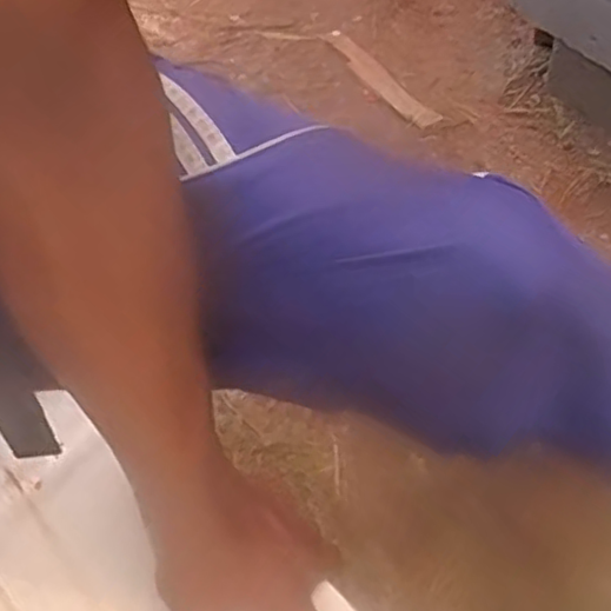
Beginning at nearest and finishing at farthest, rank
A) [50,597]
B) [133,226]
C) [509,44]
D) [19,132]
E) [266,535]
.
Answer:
[19,132]
[133,226]
[266,535]
[50,597]
[509,44]

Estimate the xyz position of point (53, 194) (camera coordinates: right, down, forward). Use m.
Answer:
(-0.090, -0.041, 0.268)

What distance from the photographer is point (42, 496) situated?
557 millimetres

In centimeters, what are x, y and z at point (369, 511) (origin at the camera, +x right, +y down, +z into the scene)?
(6.3, 19.6, 72.9)

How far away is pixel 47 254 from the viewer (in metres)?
0.286

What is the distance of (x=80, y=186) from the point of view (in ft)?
0.879

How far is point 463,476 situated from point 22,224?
55.4cm

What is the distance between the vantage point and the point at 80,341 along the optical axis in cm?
31.3

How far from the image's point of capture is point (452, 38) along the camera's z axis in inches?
43.94

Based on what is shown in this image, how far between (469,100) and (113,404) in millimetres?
827

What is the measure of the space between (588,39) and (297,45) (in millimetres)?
484

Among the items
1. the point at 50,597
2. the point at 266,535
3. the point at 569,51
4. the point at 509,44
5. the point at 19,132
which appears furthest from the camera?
the point at 509,44

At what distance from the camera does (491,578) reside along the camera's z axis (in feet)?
2.265

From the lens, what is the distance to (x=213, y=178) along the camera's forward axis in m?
0.335

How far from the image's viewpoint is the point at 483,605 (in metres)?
0.684

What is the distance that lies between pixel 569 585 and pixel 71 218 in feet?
1.926

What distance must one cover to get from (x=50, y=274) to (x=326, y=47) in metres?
0.947

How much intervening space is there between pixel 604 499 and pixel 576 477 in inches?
1.25

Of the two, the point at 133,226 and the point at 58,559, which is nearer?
the point at 133,226

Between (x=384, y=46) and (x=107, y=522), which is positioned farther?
(x=384, y=46)

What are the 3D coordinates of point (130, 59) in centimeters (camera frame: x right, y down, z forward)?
(-6.3, -8.9, 26.1)

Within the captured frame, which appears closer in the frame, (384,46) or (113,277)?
(113,277)

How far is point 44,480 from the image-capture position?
1.844 ft
